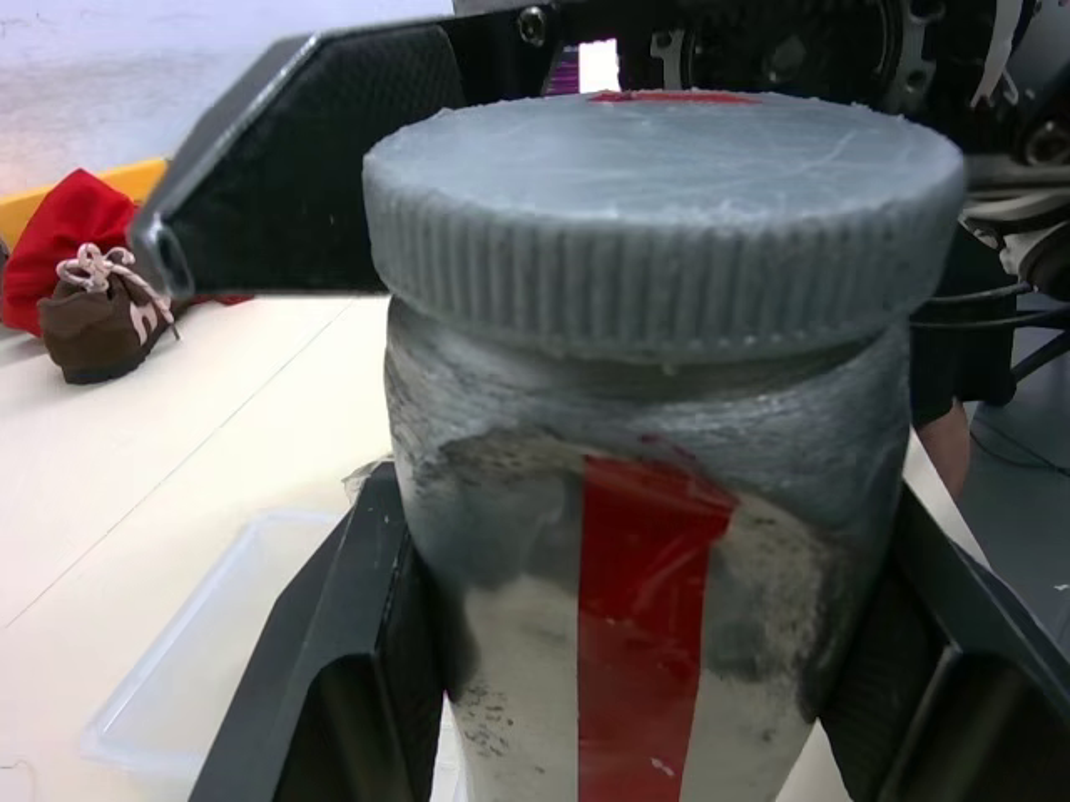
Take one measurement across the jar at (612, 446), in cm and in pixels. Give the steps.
Physical size ≈ 4.8 cm
Edge pixels: (395, 446), (905, 446)
Size in pixels = 905 - 395 = 510 px
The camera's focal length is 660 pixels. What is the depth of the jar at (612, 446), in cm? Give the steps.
Distance from the camera = focal length · physical size / size in pixels = 660 · 4.8 / 510 = 6.2 cm
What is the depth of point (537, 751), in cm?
7.3
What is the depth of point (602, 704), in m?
0.066
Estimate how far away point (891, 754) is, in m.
0.063
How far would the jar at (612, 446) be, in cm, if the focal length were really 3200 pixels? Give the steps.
Distance from the camera = focal length · physical size / size in pixels = 3200 · 4.8 / 510 = 30.1 cm
